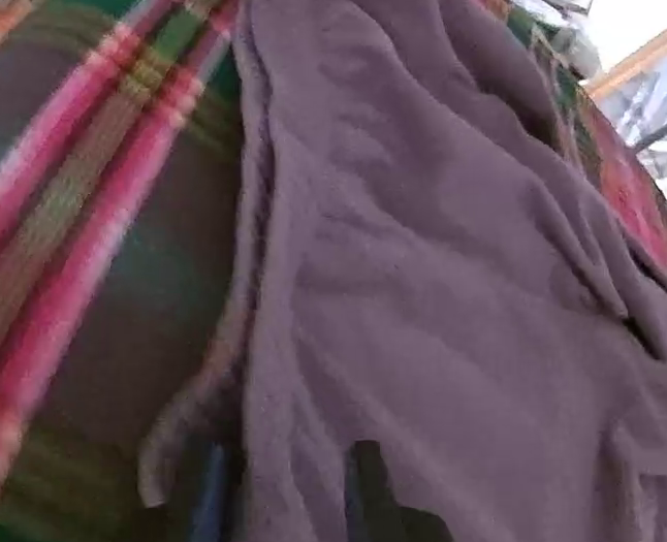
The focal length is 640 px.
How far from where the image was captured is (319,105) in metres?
0.237

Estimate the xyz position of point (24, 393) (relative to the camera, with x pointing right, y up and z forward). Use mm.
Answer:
(-71, -28, 133)

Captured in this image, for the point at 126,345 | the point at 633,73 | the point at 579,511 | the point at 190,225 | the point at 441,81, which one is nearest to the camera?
the point at 126,345

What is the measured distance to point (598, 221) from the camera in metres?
0.324

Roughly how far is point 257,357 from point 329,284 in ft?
0.150

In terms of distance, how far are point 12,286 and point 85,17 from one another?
11.0 cm

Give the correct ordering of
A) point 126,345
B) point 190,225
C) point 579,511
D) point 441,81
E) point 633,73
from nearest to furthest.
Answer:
1. point 126,345
2. point 190,225
3. point 579,511
4. point 441,81
5. point 633,73

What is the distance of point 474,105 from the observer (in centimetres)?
29.6

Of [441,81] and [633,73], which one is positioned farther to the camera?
[633,73]

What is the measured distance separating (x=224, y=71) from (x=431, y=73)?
0.339 ft

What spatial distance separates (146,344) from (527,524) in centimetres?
15.7

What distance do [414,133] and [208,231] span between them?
0.333 ft

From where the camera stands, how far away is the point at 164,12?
227 millimetres

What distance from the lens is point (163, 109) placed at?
0.204 meters

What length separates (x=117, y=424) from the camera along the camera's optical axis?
0.146 metres

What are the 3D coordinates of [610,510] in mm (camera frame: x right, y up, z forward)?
(131, -110, 263)

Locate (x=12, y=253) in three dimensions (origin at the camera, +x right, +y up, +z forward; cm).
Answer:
(-8.0, 0.5, 14.6)

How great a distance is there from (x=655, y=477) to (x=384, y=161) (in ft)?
0.732

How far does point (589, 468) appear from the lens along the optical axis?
0.882 ft

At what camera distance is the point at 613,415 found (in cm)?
30.2

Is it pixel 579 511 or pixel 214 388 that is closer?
pixel 214 388

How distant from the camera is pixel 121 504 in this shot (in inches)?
5.39

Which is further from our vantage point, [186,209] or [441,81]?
[441,81]
